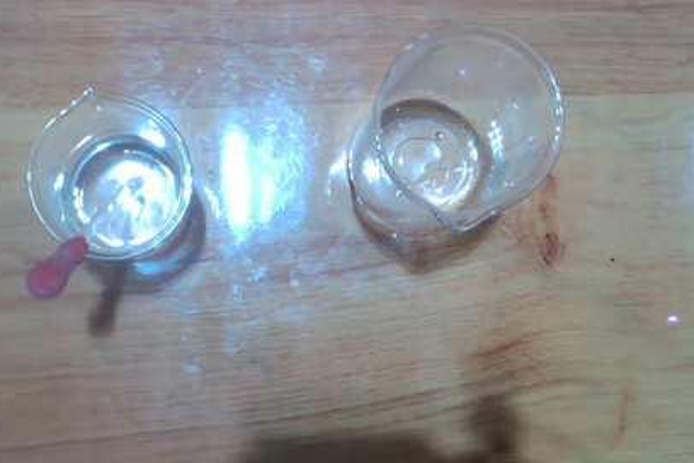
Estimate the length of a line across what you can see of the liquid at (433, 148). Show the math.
Physical size ~ 4.7 cm
Edge pixels: (401, 181), (463, 119)
Apparent size = sqrt((463 - 401)**2 + (181 - 119)**2) = 88 px
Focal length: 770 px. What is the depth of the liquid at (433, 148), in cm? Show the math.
Depth = focal length * physical size / apparent size = 770 * 4.7 / 88 = 41.1 cm
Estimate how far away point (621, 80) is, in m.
0.420
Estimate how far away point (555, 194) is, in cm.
42.3
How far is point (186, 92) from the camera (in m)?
0.421
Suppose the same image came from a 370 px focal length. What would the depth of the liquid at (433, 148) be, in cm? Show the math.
Depth = focal length * physical size / apparent size = 370 * 4.7 / 88 = 19.8 cm
